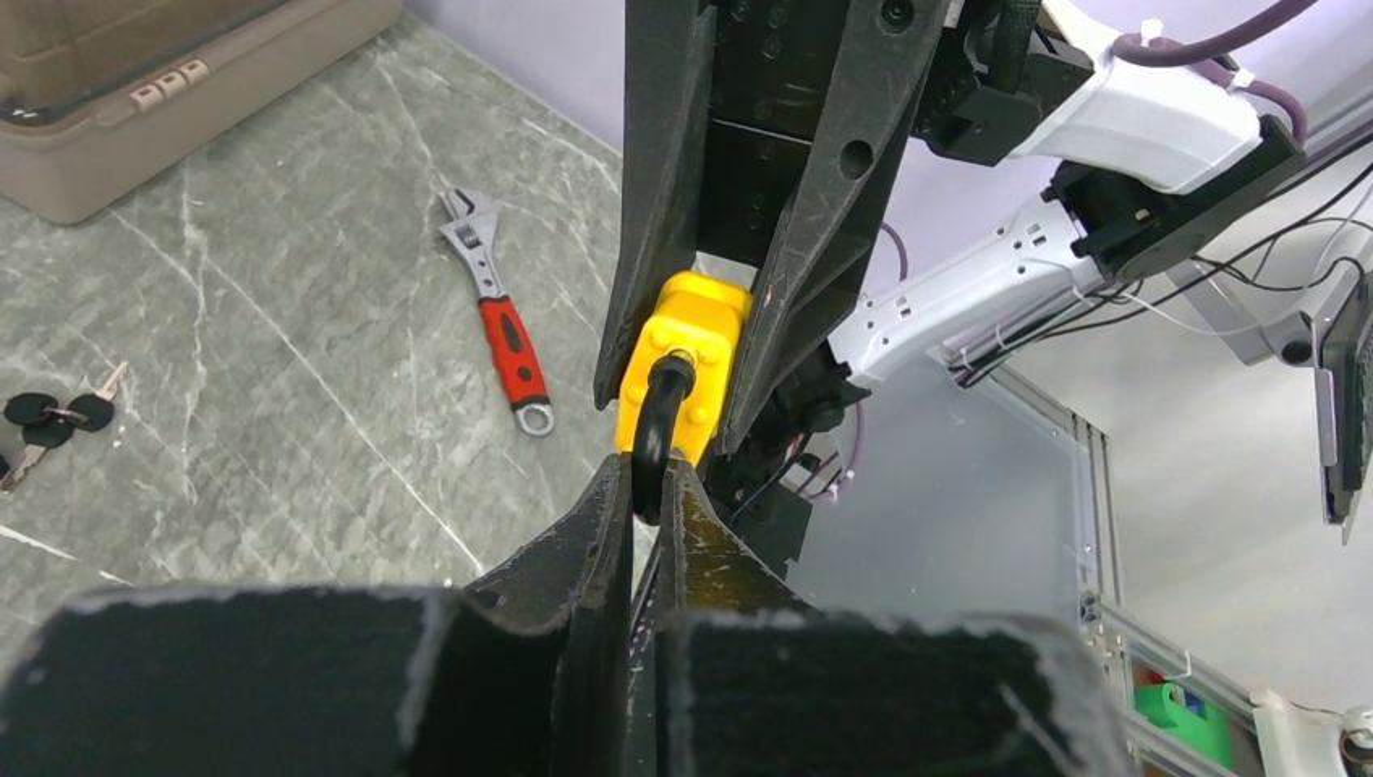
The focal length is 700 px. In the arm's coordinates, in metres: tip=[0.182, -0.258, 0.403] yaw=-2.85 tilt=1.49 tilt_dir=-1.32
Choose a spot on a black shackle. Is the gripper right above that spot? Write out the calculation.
Black shackle: pixel (661, 424)
Where the gripper would land: (394, 723)
Gap right in the picture ≈ -0.002 m
Gap up in the picture ≈ 0.008 m
Picture right, in the arm's axes = (cos(yaw), sin(yaw)) = (cos(-2.85), sin(-2.85)) = (-0.958, -0.287)
Picture up, in the arm's axes = (-sin(yaw), cos(yaw)) = (0.287, -0.958)
Move = gap right * picture right + gap up * picture up = -0.002 * (-0.958, -0.287) + 0.008 * (0.287, -0.958) = (0.004, -0.007) m
New position = tip + move = (0.182, -0.258) + (0.004, -0.007) = (0.186, -0.265) m
Distance to move = sqrt(0.004^2 + (-0.007)^2) = 0.008 m
Lined up (within 0.02 m)? 0.008 < 0.02, so yes
